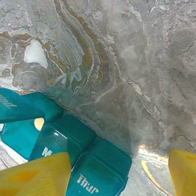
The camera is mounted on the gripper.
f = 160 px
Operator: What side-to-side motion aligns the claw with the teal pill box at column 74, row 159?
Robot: 26 mm left
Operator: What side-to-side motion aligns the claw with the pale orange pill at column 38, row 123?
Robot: 55 mm left
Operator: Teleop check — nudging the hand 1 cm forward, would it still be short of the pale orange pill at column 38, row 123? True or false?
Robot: true
